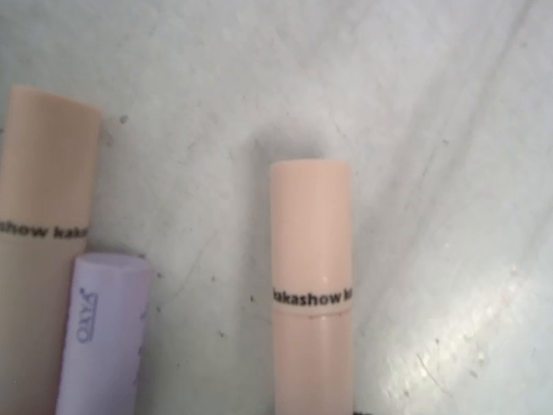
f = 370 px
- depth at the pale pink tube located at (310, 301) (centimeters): 7.5
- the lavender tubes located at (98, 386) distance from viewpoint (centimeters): 8.3
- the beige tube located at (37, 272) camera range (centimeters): 8.3
